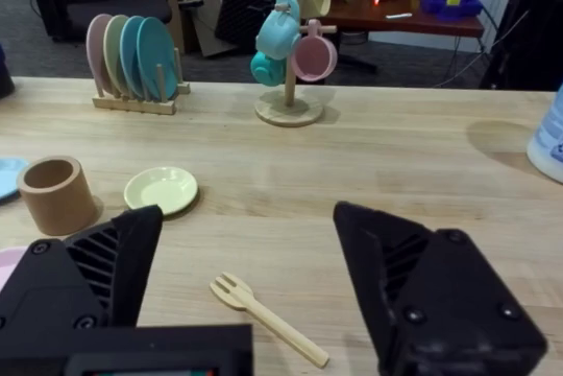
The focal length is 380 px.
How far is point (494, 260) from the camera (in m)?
0.358
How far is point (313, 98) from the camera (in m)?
0.581
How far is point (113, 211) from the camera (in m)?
0.405
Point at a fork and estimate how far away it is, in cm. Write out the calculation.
Position in the image: (267, 315)
Edges: (215, 279), (329, 358)
Apparent size = √((329 − 215)² + (358 − 279)²) = 139 px
Physical size ≈ 11.2 cm
Distance from the camera = focal length × physical size / apparent size = 380 × 11.2 / 139 = 30.6 cm
